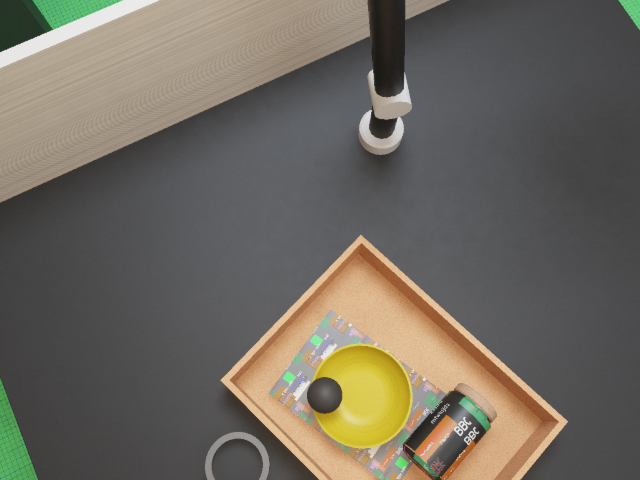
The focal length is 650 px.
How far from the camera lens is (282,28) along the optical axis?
3.336ft

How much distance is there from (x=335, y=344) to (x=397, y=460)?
194 mm

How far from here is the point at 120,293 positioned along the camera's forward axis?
1053 millimetres

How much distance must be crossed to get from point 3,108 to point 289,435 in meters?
0.617

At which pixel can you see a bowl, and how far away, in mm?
[366,396], 988 mm

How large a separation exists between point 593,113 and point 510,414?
536mm

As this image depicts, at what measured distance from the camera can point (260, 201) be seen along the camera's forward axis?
1093 mm

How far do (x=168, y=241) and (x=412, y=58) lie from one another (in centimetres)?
53.2

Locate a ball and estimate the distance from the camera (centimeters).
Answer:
[324,395], 92.6 centimeters

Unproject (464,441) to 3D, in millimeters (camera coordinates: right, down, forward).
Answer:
(202, 282, 916)

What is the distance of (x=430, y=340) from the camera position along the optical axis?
1.032 metres

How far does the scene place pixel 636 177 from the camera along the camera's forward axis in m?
1.104

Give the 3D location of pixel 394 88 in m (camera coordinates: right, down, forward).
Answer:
(0.104, -0.212, 0.914)

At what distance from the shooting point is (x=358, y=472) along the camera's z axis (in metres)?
0.982

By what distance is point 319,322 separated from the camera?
103.9cm

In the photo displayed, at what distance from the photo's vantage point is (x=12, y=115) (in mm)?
898
